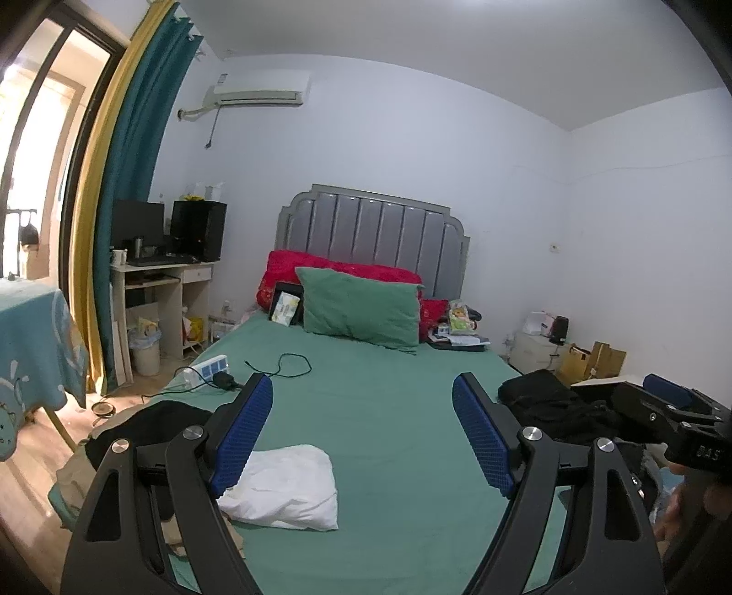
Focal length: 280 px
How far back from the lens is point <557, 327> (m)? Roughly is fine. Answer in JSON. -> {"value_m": 2.0}
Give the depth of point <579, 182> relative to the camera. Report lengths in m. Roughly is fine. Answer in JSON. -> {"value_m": 1.9}
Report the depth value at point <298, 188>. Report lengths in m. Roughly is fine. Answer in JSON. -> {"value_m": 2.0}
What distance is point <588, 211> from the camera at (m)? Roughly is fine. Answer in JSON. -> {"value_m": 1.8}
